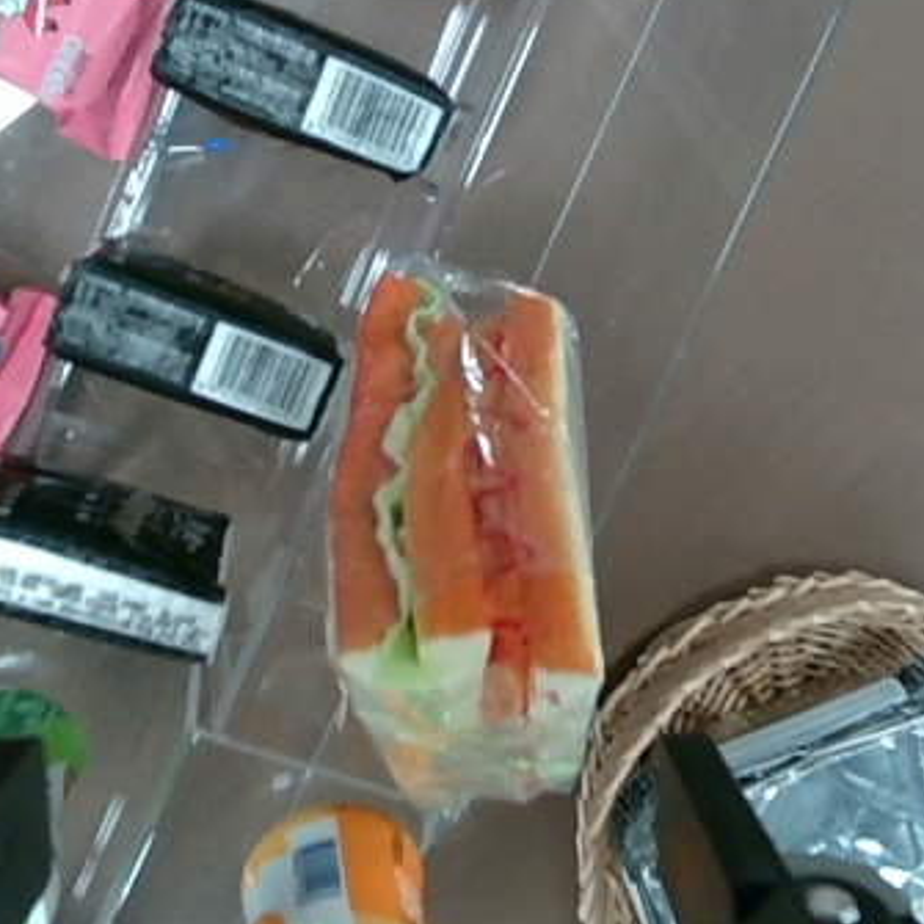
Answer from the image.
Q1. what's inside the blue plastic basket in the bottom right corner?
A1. the basket is actually tan and woven, and it has something shiny and silver in it.

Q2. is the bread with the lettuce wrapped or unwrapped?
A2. wrapped in clear plastic

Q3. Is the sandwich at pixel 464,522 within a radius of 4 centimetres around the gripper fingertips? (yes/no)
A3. No.

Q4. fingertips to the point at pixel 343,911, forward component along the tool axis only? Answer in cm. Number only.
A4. 9.1

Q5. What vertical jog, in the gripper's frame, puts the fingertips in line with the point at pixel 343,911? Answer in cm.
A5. down 8.7

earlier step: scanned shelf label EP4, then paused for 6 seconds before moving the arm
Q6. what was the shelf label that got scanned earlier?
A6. the shelf label scanned earlier was EP4.

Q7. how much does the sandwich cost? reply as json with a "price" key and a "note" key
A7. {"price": null, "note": "can't tell the price from the photo"}

